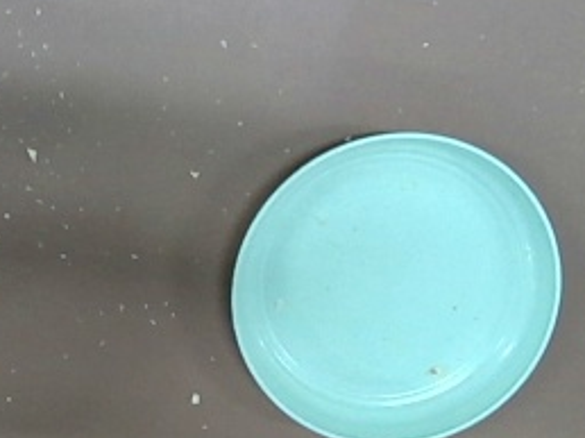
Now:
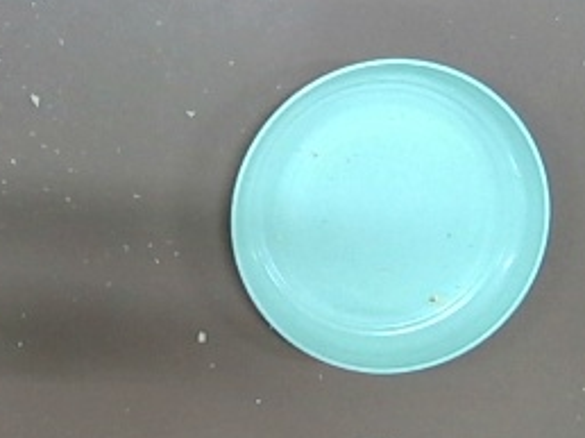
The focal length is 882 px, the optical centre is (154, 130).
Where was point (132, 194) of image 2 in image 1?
[130, 253]
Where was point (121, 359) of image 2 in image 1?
[111, 418]
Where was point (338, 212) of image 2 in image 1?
[343, 280]
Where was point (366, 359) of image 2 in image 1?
[362, 429]
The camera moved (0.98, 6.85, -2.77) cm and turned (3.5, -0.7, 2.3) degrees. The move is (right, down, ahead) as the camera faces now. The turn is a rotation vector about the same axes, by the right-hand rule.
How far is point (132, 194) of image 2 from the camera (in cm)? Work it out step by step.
Match in image 1: (130, 253)
Lens distortion: small
With the camera's turn undone = (130, 253) rotated by (-3.5, 0.7, -2.3) degrees = (147, 309)
Disparity in y = 309 - 194 = 115 px
Pixels from centre = 309 - 130 = 179 px
Depth = (focal length × move down - pixels from centre × move ahead) / disparity = (882 × 6.85 - 179 × (-2.77)) / 115 = (6041.7 - (-495.83)) / 115 = 6537.53 / 115 = 56.8 cm
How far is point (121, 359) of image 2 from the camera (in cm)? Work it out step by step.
Match in image 1: (111, 418)
Lens distortion: small
With the camera's turn undone = (111, 418) rotated by (-3.5, 0.7, -2.3) degrees = (134, 480)
Disparity in y = 480 - 359 = 121 px
Pixels from centre = 480 - 130 = 350 px
Depth = (focal length × move down - pixels from centre × move ahead) / disparity = (882 × 6.85 - 350 × (-2.77)) / 121 = (6041.7 - (-969.5)) / 121 = 7011.2 / 121 = 57.9 cm
